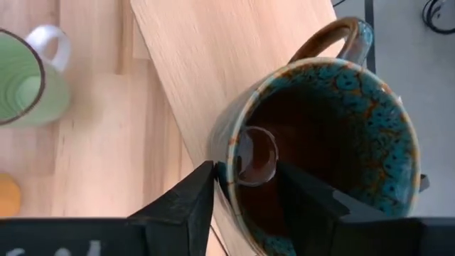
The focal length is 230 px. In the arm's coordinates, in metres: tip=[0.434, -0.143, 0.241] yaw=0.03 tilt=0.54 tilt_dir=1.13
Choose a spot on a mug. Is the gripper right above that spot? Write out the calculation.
Mug: pixel (382, 144)
Going straight down, the gripper lands at: (190, 159)
Offset right in the picture ~ 0.066 m
Offset up in the picture ~ 0.011 m
Picture right, in the arm's axes = (cos(yaw), sin(yaw)) = (cos(0.03), sin(0.03)) = (1.000, 0.030)
Picture up, in the arm's axes = (-sin(yaw), cos(yaw)) = (-0.030, 1.000)
Move = offset right * picture right + offset up * picture up = 0.066 * (1.000, 0.030) + 0.011 * (-0.030, 1.000) = (0.066, 0.013) m
New position = tip + move = (0.434, -0.143) + (0.066, 0.013) = (0.500, -0.130) m
Distance to move = sqrt(0.066**2 + 0.013**2) = 0.067 m
Lined up (within 0.02 m)? 0.067 >= 0.02, so no
